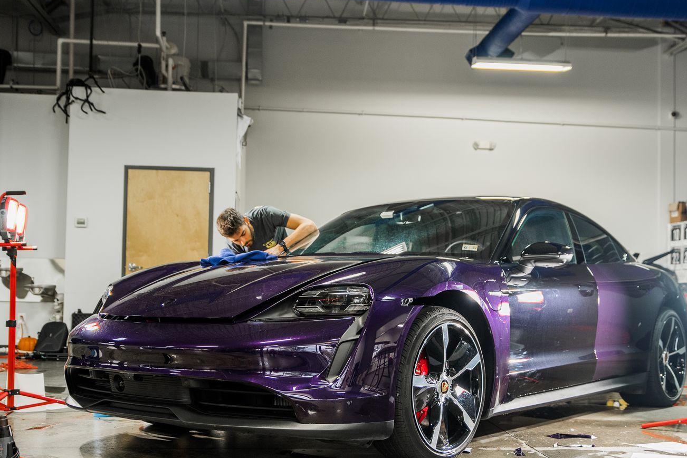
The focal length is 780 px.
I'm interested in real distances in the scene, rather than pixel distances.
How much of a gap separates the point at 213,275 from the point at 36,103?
831 centimetres

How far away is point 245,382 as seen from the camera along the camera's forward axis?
2.75 meters

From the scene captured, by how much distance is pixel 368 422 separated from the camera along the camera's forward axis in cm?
287

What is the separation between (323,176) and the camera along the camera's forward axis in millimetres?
12731

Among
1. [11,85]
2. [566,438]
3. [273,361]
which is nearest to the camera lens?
[273,361]

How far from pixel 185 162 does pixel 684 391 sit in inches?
260

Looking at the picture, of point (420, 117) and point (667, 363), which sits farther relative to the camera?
point (420, 117)

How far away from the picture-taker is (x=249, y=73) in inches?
495

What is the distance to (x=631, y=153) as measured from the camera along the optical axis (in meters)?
13.2

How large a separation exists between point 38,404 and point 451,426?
282 centimetres

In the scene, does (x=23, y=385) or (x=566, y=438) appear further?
(x=23, y=385)

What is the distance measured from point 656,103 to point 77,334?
12.3m

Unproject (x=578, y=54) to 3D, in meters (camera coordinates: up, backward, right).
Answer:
(3.02, -13.35, 4.07)

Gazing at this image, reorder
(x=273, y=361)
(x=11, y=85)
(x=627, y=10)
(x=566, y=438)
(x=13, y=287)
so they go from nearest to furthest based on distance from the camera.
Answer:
(x=273, y=361), (x=566, y=438), (x=13, y=287), (x=627, y=10), (x=11, y=85)

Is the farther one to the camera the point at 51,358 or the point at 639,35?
the point at 639,35

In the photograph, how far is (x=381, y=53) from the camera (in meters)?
13.1

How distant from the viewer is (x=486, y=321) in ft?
11.3

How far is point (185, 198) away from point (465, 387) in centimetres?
723

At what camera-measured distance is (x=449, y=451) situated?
3.21m

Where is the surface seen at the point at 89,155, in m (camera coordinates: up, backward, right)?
(0.93, -10.15, -3.21)

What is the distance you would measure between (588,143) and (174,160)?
705 cm

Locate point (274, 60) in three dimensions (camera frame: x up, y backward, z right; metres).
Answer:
(2.73, -12.91, -1.12)

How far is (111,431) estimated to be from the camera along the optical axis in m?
4.00
